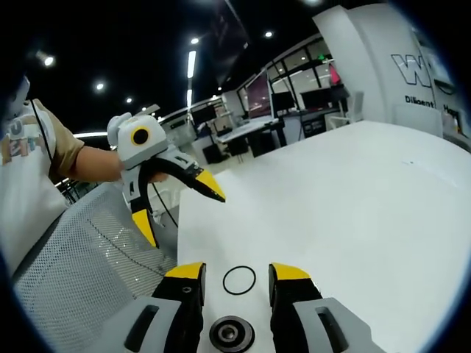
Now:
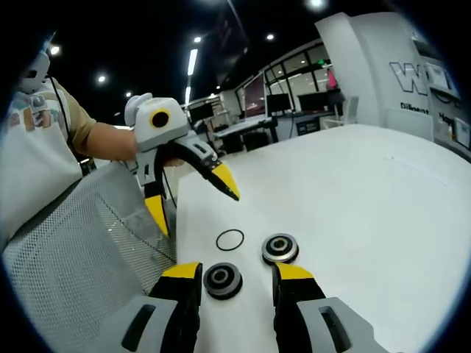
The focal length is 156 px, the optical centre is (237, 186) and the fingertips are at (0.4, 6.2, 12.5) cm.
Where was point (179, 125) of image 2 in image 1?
[159, 140]
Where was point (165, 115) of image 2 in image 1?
[144, 132]
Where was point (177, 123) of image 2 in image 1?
[157, 138]
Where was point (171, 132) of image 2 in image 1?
[153, 148]
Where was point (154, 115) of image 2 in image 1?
[134, 133]
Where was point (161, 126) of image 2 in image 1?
[142, 143]
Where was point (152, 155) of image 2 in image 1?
[136, 172]
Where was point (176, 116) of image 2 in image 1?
[155, 132]
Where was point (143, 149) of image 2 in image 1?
[128, 167]
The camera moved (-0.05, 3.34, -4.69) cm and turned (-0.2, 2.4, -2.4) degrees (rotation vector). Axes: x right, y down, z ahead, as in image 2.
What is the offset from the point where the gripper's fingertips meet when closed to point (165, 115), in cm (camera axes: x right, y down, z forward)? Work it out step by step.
In image 1: (144, 132)
Lens distortion: large, but it has little effect on this depth
Without the rotation = (144, 132) rotated by (0.2, -2.4, 2.4) degrees = (137, 126)
Disparity in x = 137 - 165 = -28 px
Pixels from centre = 137 - 237 = -100 px
Depth = (focal length * move right - pixels from centre * move ahead) / disparity = (156 * (-0.05) - (-100) * (-4.69)) / (-28) = (-7.8 - 469) / (-28) = -476.8 / (-28) = 17.0 cm
Right of the camera ~ -9.3 cm
Down from the camera ~ -9.2 cm
Offset = (right, down, depth) - fingertips = (-9.3, -9.2, 17.0) - (0.4, 6.2, 12.5) = (-9.7, -15.4, 4.5) cm
Between the fingers? no
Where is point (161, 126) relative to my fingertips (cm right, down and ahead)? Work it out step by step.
In image 1: (142, 143)
Lens distortion: too large to triangulate
Estimated depth ~ 17.9 cm
Right of the camera ~ -10.1 cm
Down from the camera ~ -8.0 cm
Offset = (right, down, depth) - fingertips = (-10.1, -8.0, 17.9) - (0.4, 6.2, 12.5) = (-10.5, -14.2, 5.4) cm
Between the fingers? no
